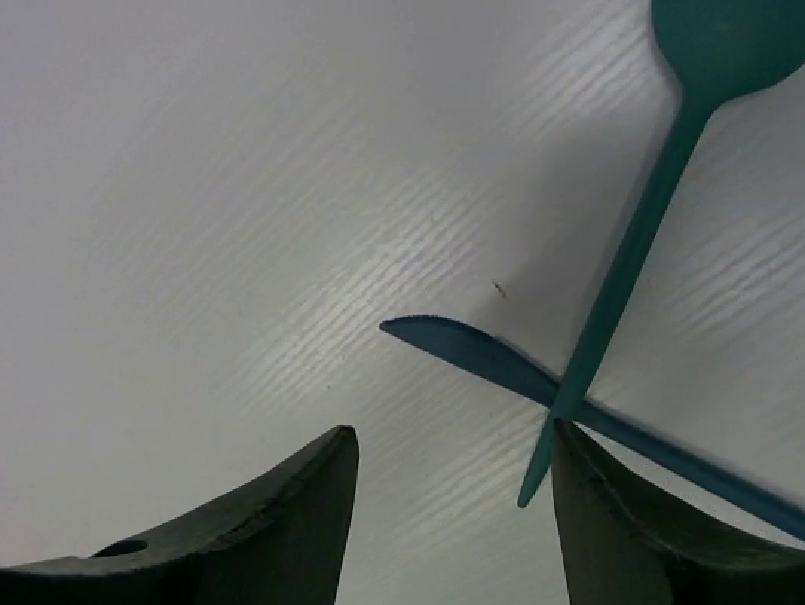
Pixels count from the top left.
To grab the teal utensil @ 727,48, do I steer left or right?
Right
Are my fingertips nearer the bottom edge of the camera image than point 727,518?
No
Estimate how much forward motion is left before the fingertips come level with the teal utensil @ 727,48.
75 millimetres
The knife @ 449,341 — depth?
194 millimetres
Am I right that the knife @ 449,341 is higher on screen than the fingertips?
Yes
